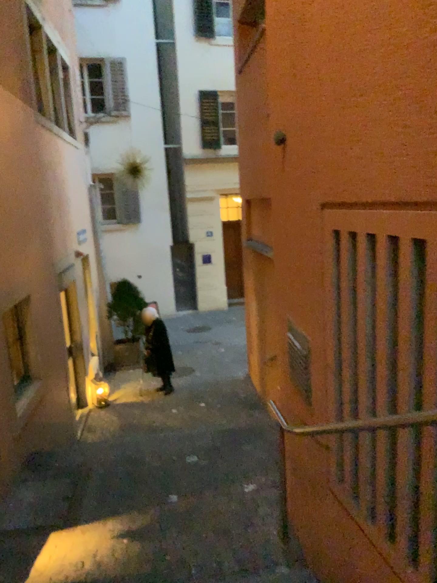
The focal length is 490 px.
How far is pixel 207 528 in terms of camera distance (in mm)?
3260

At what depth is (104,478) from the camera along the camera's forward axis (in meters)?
4.01

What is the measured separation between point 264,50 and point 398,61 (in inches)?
63.0

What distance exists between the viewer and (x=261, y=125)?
3.10 meters

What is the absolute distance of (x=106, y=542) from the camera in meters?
3.20

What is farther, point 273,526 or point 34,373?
point 34,373

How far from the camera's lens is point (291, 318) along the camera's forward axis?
264cm

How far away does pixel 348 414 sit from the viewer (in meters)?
2.04

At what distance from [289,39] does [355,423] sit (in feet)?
5.58

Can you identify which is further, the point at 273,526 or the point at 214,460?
the point at 214,460

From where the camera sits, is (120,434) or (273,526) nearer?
(273,526)

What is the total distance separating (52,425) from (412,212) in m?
4.32

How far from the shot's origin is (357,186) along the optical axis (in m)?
1.75

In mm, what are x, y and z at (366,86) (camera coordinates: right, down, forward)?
(499, -665, 1630)

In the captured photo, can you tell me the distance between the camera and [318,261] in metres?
2.16

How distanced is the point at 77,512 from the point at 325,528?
2.00 metres

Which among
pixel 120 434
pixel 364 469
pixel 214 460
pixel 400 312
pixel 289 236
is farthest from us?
pixel 120 434

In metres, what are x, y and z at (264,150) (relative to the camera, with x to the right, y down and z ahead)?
(0.29, -0.85, 3.08)

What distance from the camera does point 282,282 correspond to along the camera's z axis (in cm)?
278

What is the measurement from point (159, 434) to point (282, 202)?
3.02 meters

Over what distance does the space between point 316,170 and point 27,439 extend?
3.71 metres

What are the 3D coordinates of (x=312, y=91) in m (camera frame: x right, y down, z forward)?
(0.40, -0.81, 2.04)

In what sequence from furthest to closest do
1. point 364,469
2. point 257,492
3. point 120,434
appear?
point 120,434 → point 257,492 → point 364,469
